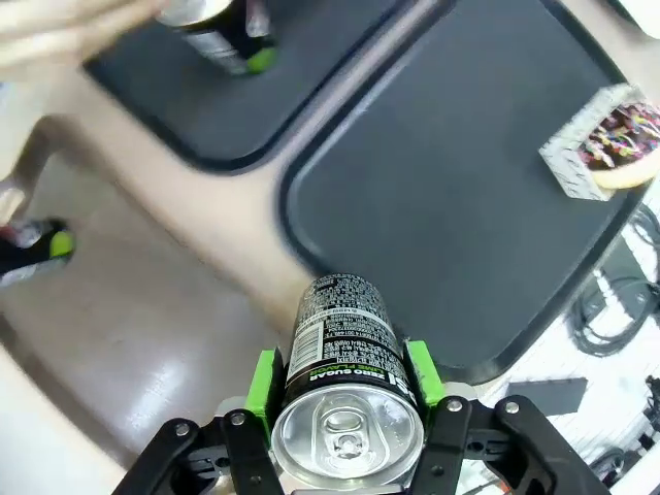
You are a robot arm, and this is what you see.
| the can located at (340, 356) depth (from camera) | 12.1 cm |
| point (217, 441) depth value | 9.5 cm |
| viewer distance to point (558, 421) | 49.7 cm |
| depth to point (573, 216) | 29.0 cm |
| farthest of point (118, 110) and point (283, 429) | point (118, 110) |
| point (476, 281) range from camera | 30.3 cm |
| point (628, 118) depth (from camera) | 21.0 cm |
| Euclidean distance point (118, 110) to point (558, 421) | 73.4 cm |
